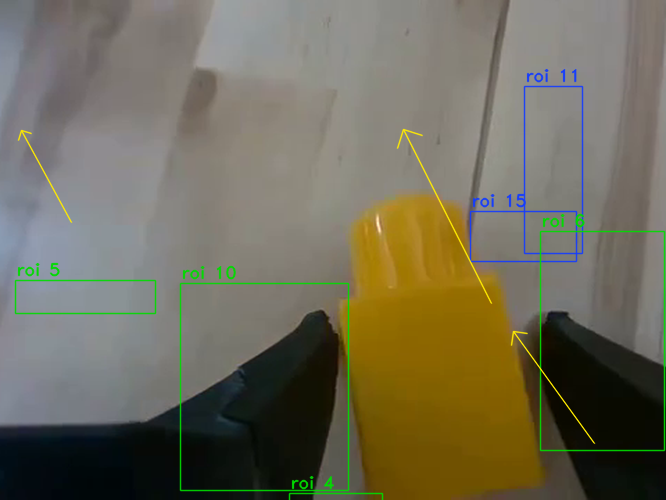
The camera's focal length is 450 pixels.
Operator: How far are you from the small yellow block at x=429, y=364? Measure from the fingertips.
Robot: Approximately 0.031 m.
